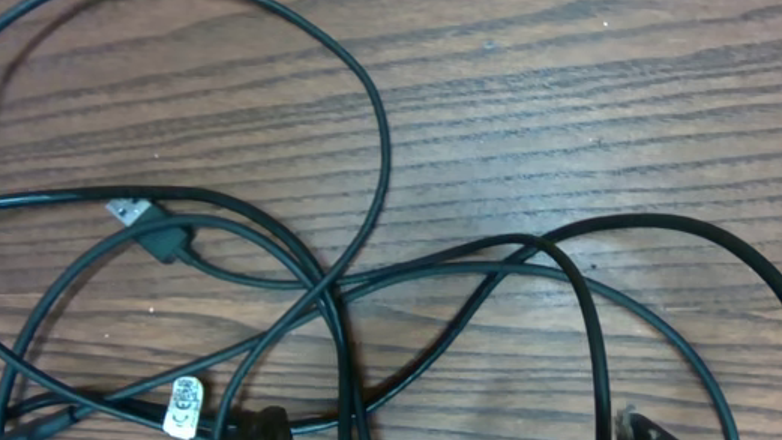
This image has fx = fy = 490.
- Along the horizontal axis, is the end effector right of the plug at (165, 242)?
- Yes.
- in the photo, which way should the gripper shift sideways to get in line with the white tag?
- Left.
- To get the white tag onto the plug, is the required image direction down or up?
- Up.
